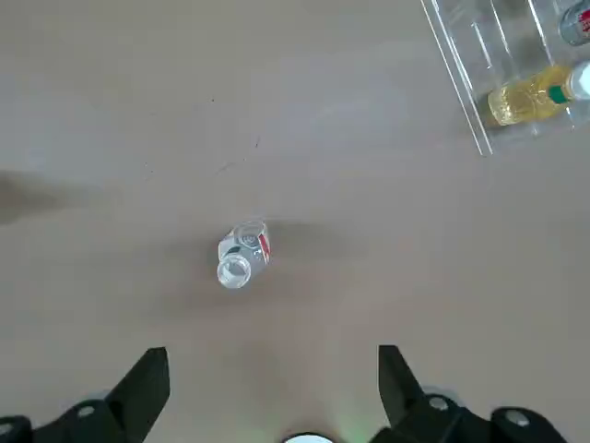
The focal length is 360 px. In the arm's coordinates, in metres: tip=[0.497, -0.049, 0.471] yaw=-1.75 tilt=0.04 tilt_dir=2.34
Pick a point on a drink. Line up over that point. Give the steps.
Drink: pixel (244, 249)
Where the gripper would land: (298, 215)
Gap right in the picture ≈ -0.068 m
Gap up in the picture ≈ -0.027 m
Picture right, in the arm's axes = (cos(yaw), sin(yaw)) = (cos(-1.75), sin(-1.75)) = (-0.178, -0.984)
Picture up, in the arm's axes = (-sin(yaw), cos(yaw)) = (0.984, -0.178)
Move = gap right × picture right + gap up × picture up = -0.068 × (-0.178, -0.984) + (-0.027) × (0.984, -0.178) = (-0.014, 0.072) m
Target = tip + move = (0.497, -0.049) + (-0.014, 0.072) = (0.483, 0.023) m
Length of the move = √((-0.014)² + 0.072²) = 0.073 m
Lined up before moving (within 0.02 m)? 0.073 ≥ 0.02, so no
